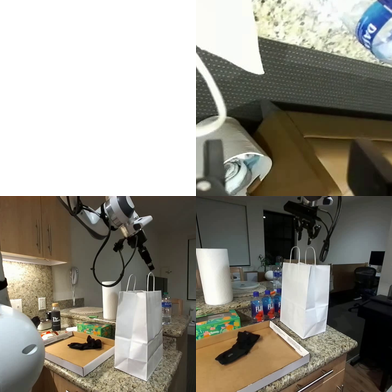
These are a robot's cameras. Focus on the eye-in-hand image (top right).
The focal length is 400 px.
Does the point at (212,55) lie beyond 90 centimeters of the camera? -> Yes.
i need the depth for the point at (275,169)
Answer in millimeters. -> 2182 millimeters.
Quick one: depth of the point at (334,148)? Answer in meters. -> 2.259 meters.
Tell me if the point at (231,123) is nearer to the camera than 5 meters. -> Yes.
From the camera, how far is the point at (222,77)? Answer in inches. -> 75.3 inches.
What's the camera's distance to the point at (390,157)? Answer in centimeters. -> 254.9 centimeters.
